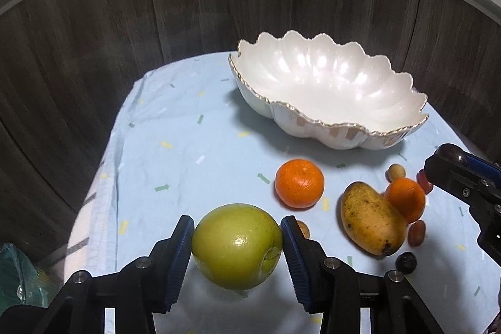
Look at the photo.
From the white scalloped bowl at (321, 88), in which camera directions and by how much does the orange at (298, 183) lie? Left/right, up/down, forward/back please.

left: 8.6 cm / down: 14.0 cm / back: 15.1 cm

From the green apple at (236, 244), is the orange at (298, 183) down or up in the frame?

up

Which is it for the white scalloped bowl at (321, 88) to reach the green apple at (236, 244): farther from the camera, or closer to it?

closer

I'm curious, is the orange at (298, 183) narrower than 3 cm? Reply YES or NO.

NO

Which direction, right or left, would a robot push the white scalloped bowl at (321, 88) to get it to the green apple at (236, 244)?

left

